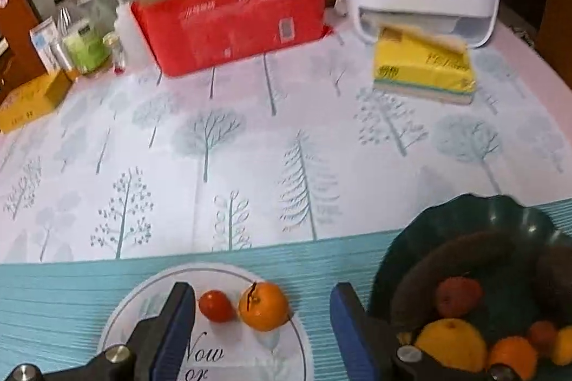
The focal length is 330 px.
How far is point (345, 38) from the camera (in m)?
0.49
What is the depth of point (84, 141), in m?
0.46
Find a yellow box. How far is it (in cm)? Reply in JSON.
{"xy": [30, 99], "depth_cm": 52.3}
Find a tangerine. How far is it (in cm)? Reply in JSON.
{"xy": [263, 306], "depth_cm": 24.1}
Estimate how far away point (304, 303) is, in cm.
26.8
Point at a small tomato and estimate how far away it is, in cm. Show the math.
Pixel: (216, 306)
Edges: (207, 290), (223, 322)
Apparent size = sqrt((223 - 207)^2 + (322 - 290)^2) = 36 px
Physical size: about 3.0 cm
Depth = focal length * physical size / apparent size = 330 * 3.0 / 36 = 27.5 cm
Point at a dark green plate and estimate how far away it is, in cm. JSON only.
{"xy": [515, 221], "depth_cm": 24.5}
